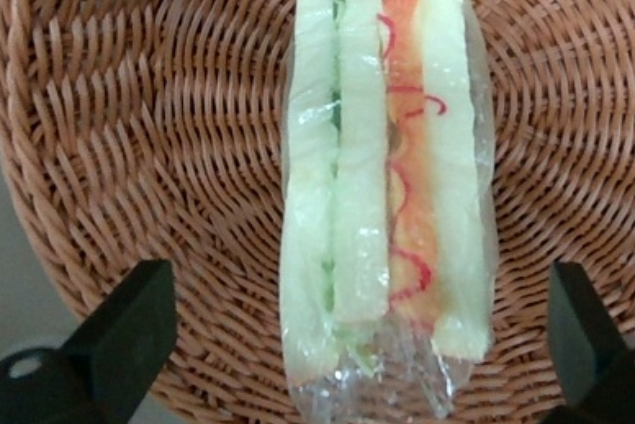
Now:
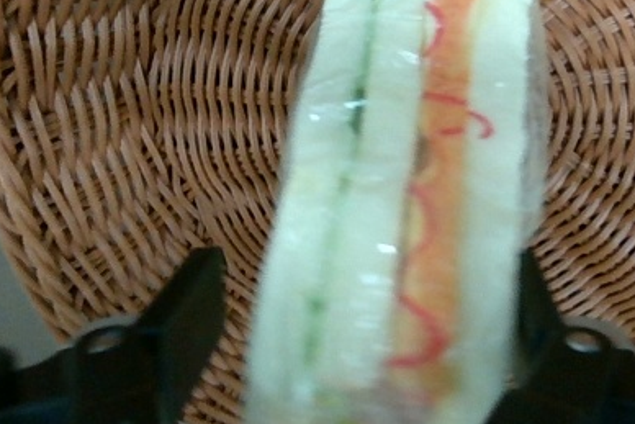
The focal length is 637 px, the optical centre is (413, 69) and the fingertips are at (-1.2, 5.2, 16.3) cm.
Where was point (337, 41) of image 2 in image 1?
[311, 57]
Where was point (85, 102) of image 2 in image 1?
[103, 143]
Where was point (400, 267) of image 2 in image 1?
[388, 224]
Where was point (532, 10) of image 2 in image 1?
[465, 7]
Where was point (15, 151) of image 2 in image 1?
[50, 192]
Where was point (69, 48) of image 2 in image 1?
[83, 98]
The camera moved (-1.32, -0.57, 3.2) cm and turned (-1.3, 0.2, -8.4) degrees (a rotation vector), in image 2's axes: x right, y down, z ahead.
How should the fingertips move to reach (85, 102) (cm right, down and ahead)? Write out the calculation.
In image 1: (103, 143)
Lens distortion: small
With the camera's turn undone = (103, 143) rotated by (1.3, -0.2, 8.4) degrees = (94, 82)
Disparity in y = 82 - 102 = -20 px
Pixels from centre = 82 - 69 = 13 px
Depth = (focal length · move down - pixels from centre · move ahead) / disparity = (637 · (-0.57) - 13 · 3.2) / (-20) = (-363.09 - 41.6) / (-20) = -404.69 / (-20) = 20.2 cm
Right of the camera = (x - centre x) · depth / focal length = (85 - 413) · 20.2 / 637 = -10.4 cm
Down from the camera = (y - centre y) · depth / focal length = (102 - 69) · 20.2 / 637 = 1.0 cm
From the fingertips = (right, down, depth) - fingertips = (-10.4, 1.0, 20.2) - (-1.2, 5.2, 16.3) = (-9.2, -4.2, 3.9) cm
Between the fingers? no
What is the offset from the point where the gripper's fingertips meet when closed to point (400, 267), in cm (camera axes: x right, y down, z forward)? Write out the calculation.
In image 1: (388, 224)
Lens distortion: small
With the camera's turn undone = (388, 224) rotated by (1.3, -0.2, 8.4) degrees = (365, 203)
Disparity in y = 203 - 267 = -64 px
Pixels from centre = 203 - 69 = 134 px
Depth = (focal length · move down - pixels from centre · move ahead) / disparity = (637 · (-0.57) - 134 · 3.2) / (-64) = (-363.09 - 428.8) / (-64) = -791.89 / (-64) = 12.4 cm
Right of the camera = (x - centre x) · depth / focal length = (400 - 413) · 12.4 / 637 = -0.3 cm
Down from the camera = (y - centre y) · depth / focal length = (267 - 69) · 12.4 / 637 = 3.9 cm
From the fingertips = (right, down, depth) - fingertips = (-0.3, 3.9, 12.4) - (-1.2, 5.2, 16.3) = (0.9, -1.3, -3.9) cm
Between the fingers? no
